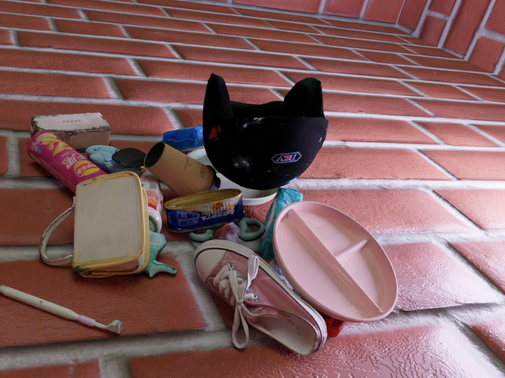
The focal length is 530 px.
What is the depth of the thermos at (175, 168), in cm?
103.8
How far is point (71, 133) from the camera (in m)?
1.163
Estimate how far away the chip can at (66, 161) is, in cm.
104.6
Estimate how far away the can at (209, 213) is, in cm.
98.3
